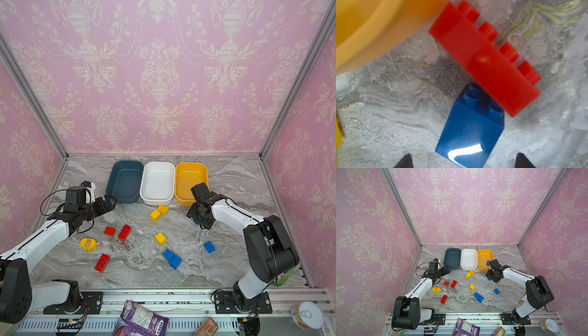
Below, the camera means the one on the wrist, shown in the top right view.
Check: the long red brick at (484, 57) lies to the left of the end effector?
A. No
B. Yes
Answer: A. No
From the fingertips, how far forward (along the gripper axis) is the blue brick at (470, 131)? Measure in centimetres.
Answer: 0.8 cm
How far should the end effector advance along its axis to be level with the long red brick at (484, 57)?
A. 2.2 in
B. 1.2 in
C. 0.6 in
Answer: C. 0.6 in
